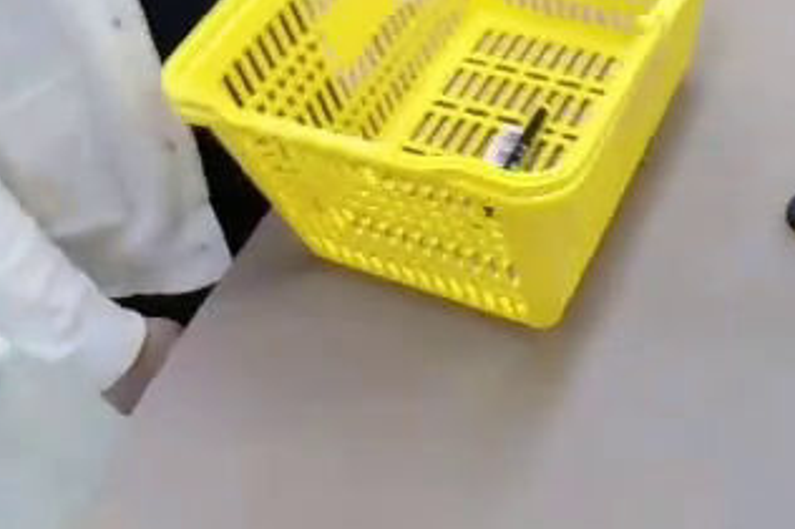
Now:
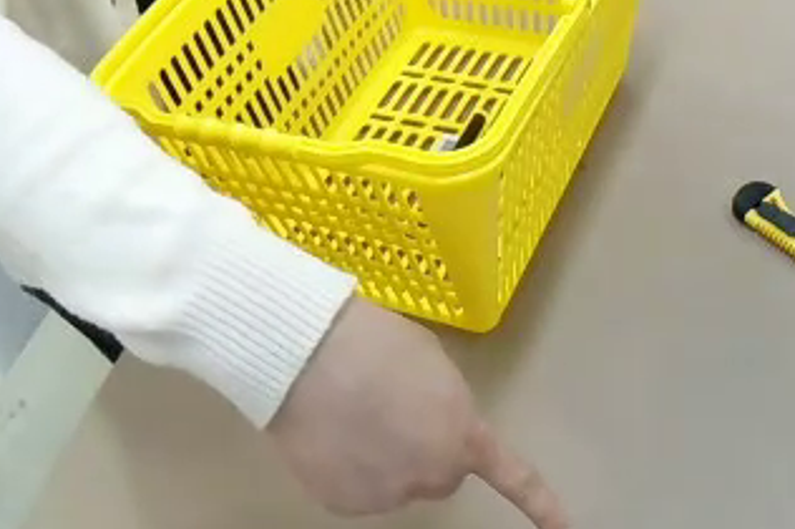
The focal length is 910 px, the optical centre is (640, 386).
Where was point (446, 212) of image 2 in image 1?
[523, 226]
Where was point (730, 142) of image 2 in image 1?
[785, 147]
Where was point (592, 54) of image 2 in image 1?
[660, 62]
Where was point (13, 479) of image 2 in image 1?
[46, 424]
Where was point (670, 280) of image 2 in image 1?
[723, 285]
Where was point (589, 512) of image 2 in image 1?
[639, 509]
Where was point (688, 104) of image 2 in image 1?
[745, 107]
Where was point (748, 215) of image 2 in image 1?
out of view
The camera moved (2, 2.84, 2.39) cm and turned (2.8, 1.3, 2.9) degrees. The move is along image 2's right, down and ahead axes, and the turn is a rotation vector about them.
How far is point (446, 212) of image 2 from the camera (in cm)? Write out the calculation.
Same point in image 1: (523, 226)
Lens distortion: small
Without the rotation = (523, 226) rotated by (-2.8, -1.3, -2.9) degrees = (496, 278)
Shift in y = 278 - 212 = 66 px
Pixels from centre = 278 - 386 = -108 px
Depth = (focal length * move down - pixels from centre * move ahead) / shift = (910 * 2.84 - (-108) * 2.39) / 66 = (2584.4 - (-258.12)) / 66 = 2842.52 / 66 = 43.1 cm
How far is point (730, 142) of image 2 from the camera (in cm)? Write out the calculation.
Same point in image 1: (785, 147)
Lens distortion: small
Without the rotation = (785, 147) rotated by (-2.8, -1.3, -2.9) degrees = (751, 188)
Shift in y = 188 - 142 = 46 px
Pixels from centre = 188 - 386 = -198 px
Depth = (focal length * move down - pixels from centre * move ahead) / shift = (910 * 2.84 - (-198) * 2.39) / 46 = (2584.4 - (-473.22)) / 46 = 3057.62 / 46 = 66.5 cm
